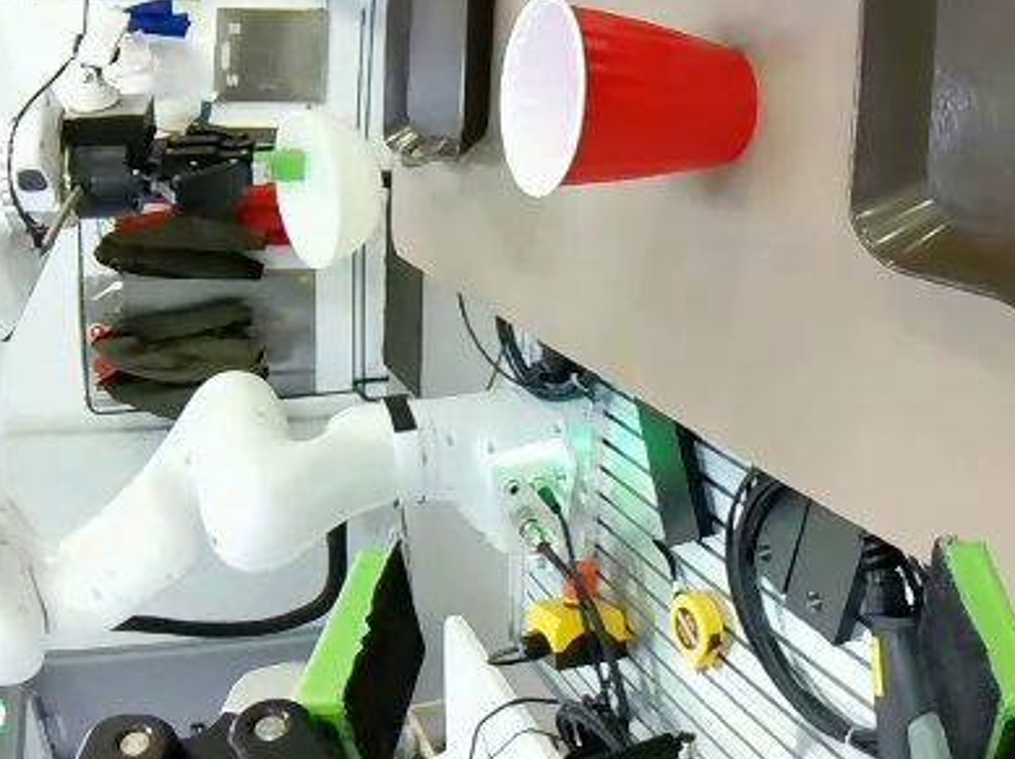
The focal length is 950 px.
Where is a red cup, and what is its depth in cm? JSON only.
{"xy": [611, 97], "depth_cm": 41.3}
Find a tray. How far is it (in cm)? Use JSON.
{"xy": [995, 238], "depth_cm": 33.7}
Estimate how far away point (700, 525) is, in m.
0.789
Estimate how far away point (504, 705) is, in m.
1.058
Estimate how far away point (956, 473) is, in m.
0.364
